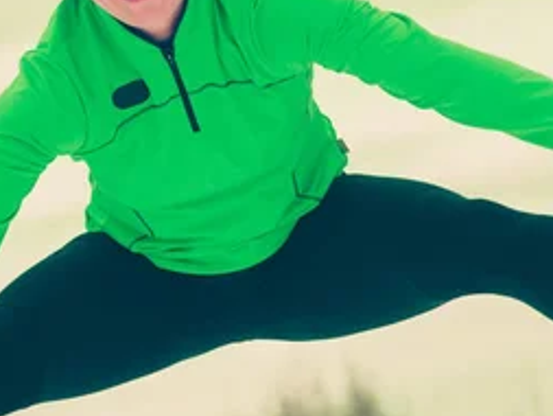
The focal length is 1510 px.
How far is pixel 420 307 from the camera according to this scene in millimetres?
3682

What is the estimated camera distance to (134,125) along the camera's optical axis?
355 centimetres

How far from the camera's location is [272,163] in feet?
11.9

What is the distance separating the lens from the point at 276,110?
3.62 m

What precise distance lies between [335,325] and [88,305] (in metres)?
0.60

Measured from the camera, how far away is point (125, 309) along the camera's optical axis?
3598 millimetres

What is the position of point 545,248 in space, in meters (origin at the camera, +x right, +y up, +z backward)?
(0.62, -0.09, -3.47)

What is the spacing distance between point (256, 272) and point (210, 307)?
14 cm

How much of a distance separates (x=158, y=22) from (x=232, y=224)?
1.67 feet

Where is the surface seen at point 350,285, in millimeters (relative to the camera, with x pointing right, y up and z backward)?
(178, -186, -3620)

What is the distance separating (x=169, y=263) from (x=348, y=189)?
1.59 feet

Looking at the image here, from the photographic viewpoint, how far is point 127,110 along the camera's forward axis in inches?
139

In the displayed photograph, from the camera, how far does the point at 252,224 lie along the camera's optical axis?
3.62 metres

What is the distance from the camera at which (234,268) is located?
3689mm

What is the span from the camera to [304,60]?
11.8 ft

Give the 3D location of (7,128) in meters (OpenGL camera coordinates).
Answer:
(-0.62, 0.18, -3.48)

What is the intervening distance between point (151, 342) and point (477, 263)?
794mm

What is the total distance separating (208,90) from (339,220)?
458 millimetres
